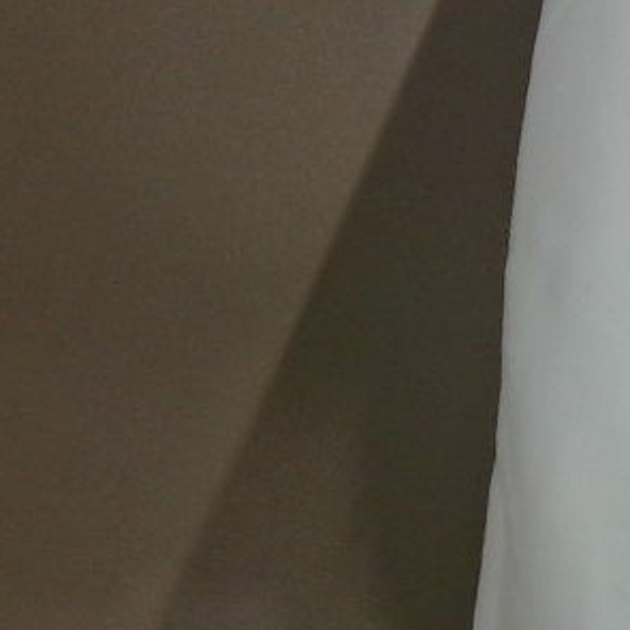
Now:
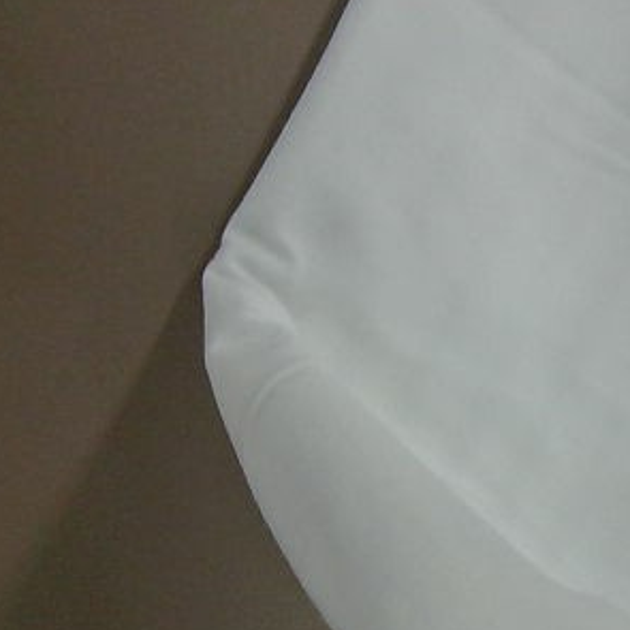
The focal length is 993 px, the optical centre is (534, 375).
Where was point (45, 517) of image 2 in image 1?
out of view
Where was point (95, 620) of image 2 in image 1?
out of view
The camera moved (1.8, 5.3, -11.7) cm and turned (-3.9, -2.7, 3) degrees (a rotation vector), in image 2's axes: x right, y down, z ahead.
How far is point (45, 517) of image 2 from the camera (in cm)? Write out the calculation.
In image 1: out of view, so can't triangulate
Depth ≈ 29.4 cm
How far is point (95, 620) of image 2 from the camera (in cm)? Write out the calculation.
In image 1: out of view, so can't triangulate
Depth ≈ 30.0 cm
